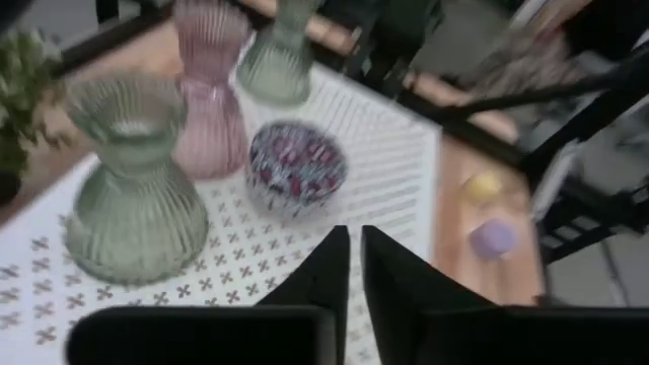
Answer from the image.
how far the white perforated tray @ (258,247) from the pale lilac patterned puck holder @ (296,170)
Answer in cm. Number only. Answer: 5.2
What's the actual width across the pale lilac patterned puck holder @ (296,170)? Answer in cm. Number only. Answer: 5.4
